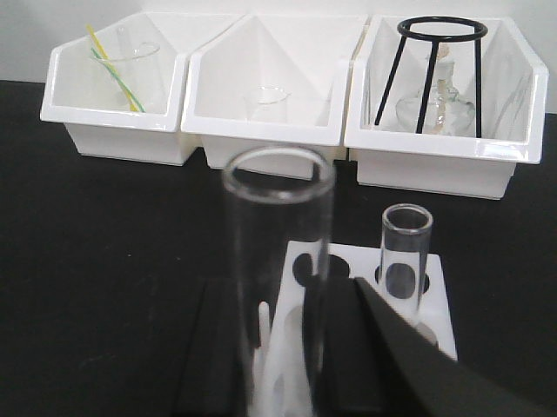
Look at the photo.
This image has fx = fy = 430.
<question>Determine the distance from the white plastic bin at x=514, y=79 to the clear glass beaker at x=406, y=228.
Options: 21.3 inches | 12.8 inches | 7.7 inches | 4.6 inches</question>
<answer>12.8 inches</answer>
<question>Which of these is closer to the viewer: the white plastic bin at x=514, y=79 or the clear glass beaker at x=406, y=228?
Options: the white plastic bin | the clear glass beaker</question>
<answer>the clear glass beaker</answer>
